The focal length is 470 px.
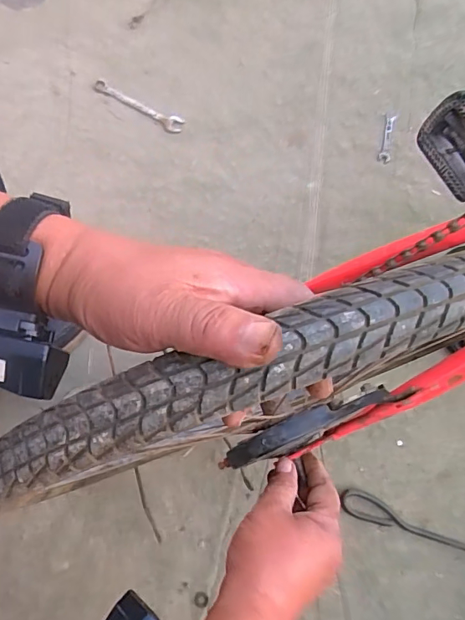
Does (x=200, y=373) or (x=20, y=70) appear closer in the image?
(x=200, y=373)

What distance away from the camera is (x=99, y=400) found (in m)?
0.218

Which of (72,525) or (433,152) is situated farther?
(72,525)

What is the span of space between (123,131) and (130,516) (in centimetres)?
65.6

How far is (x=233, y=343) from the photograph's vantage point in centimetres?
18.9

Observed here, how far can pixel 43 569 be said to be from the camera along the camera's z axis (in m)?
0.635

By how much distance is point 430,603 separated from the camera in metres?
0.659

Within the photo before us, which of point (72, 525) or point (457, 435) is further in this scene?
point (457, 435)

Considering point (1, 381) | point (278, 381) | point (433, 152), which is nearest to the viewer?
point (278, 381)

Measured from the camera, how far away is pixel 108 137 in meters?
0.869

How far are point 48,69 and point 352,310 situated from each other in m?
0.942

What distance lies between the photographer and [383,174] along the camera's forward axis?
88.2 centimetres

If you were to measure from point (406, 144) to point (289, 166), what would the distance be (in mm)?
232

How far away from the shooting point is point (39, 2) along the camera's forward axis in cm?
94.8

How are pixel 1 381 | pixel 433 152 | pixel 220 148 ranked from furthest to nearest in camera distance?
1. pixel 220 148
2. pixel 433 152
3. pixel 1 381

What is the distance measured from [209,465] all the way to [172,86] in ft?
2.258

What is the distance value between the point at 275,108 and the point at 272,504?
2.491ft

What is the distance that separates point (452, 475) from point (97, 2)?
3.593ft

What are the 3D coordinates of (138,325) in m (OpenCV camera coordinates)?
(-0.041, 0.007, 0.206)

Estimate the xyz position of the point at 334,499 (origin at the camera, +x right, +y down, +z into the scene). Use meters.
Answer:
(0.081, 0.150, 0.376)

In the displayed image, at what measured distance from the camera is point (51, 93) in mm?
901

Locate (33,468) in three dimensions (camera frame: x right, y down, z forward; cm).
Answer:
(-10.0, 8.0, 23.7)

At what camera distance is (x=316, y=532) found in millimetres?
344
